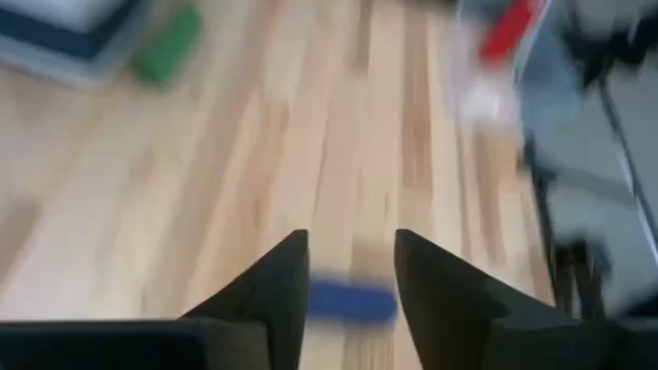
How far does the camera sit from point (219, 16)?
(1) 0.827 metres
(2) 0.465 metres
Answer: (2) 0.465 metres
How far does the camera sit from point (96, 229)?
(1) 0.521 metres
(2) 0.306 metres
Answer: (2) 0.306 metres
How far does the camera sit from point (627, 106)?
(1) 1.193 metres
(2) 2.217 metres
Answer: (2) 2.217 metres
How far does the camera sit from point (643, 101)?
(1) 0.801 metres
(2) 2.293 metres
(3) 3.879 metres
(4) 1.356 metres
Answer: (2) 2.293 metres
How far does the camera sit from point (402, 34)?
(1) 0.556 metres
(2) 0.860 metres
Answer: (1) 0.556 metres
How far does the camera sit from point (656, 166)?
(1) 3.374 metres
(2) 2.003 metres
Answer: (2) 2.003 metres
